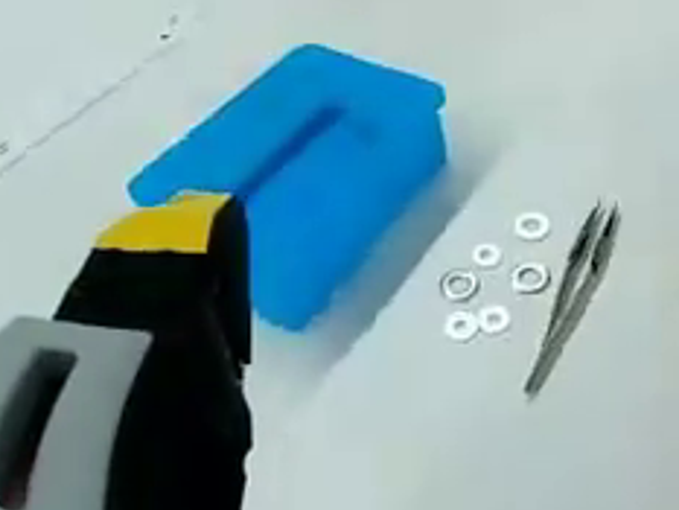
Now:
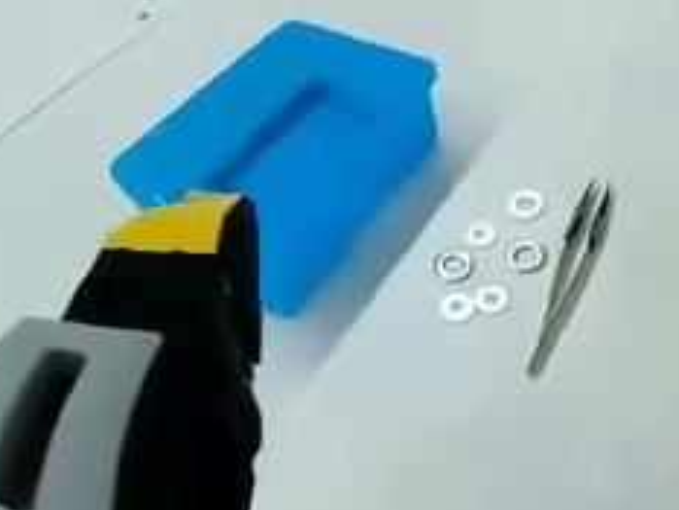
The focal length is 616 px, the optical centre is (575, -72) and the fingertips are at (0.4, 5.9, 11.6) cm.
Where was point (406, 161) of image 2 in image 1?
[414, 182]
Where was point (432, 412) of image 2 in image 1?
[429, 423]
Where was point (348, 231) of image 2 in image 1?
[355, 250]
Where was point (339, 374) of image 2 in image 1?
[343, 390]
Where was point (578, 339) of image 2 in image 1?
[579, 357]
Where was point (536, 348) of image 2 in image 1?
[535, 366]
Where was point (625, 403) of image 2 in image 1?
[617, 421]
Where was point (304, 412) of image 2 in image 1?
[307, 426]
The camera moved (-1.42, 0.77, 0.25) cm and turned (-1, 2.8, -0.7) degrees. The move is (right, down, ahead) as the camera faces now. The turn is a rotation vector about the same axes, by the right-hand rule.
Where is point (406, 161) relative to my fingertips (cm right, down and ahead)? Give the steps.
In image 1: (414, 182)
Lens distortion: large, but it mostly cancels out here
Without the rotation = (414, 182) rotated by (1, -2.8, 0.7) degrees = (380, 171)
Disparity in x = 380 - 406 = -26 px
Pixels from centre = 380 - 575 = -195 px
Depth = (focal length × move right - pixels from centre × move ahead) / disparity = (616 × (-1.42) - (-195) × 0.25) / (-26) = (-874.72 - (-48.75)) / (-26) = -825.97 / (-26) = 31.8 cm
Right of the camera ≈ -9.4 cm
Down from the camera ≈ 13.0 cm
Offset = (right, down, depth) - fingertips = (-9.4, 13.0, 31.8) - (0.4, 5.9, 11.6) = (-9.8, 7.1, 20.2) cm
Would closing now pinch that exact spot? no
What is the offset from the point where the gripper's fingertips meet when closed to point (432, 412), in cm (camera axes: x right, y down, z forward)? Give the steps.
In image 1: (429, 423)
Lens distortion: too large to triangulate
Depth by eye ≈ 19.1 cm
Right of the camera ≈ -5.9 cm
Down from the camera ≈ 20.0 cm
Offset = (right, down, depth) - fingertips = (-5.9, 20.0, 19.1) - (0.4, 5.9, 11.6) = (-6.3, 14.1, 7.5) cm
Would closing now pinch that exact spot? no
